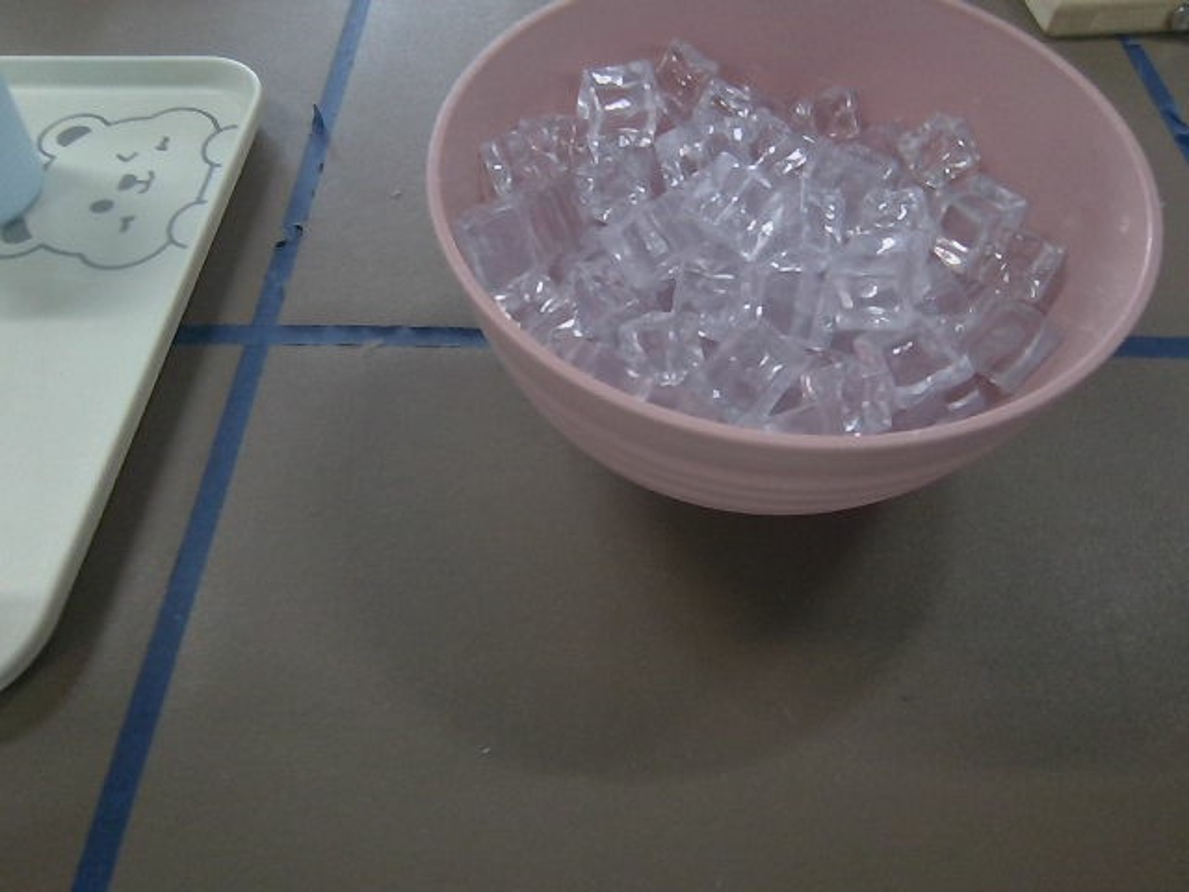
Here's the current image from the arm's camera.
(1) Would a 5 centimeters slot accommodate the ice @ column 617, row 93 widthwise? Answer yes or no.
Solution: yes
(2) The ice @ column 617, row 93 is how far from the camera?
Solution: It's roughly 29.8 centimeters from the lens.
